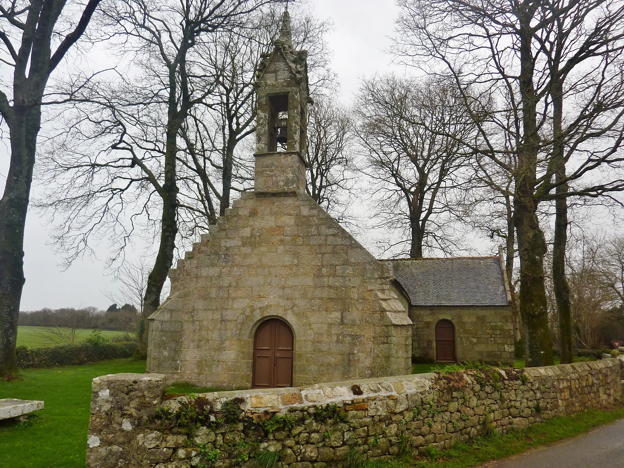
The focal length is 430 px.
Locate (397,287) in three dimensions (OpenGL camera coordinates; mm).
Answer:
(3214, -2015, -16138)

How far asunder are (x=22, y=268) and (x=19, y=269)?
10cm

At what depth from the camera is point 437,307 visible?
19429mm

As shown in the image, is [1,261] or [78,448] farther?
[1,261]

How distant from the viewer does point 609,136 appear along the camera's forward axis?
34.6ft

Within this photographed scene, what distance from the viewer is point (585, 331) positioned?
26.4 meters

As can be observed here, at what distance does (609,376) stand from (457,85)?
909cm

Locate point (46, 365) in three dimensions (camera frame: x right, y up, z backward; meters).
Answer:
(-10.37, -5.11, -16.69)

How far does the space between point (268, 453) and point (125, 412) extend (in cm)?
168

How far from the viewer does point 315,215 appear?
10868 millimetres

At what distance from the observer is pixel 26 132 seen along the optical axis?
12.7m

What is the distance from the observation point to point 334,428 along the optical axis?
17.7 ft

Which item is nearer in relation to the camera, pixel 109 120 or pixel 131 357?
pixel 109 120

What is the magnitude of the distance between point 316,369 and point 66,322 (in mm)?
26699

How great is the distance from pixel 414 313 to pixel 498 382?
486 inches

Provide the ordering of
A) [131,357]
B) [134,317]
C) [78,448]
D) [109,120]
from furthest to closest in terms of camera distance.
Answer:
[134,317]
[131,357]
[109,120]
[78,448]

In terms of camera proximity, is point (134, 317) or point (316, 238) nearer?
point (316, 238)

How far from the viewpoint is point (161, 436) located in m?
4.77

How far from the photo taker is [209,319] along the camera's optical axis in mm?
10864

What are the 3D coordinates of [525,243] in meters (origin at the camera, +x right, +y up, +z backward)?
(5.58, -0.25, -11.22)

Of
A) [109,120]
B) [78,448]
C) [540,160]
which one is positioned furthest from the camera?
[109,120]

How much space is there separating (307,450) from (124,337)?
80.5ft

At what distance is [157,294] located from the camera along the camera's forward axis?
57.2 ft
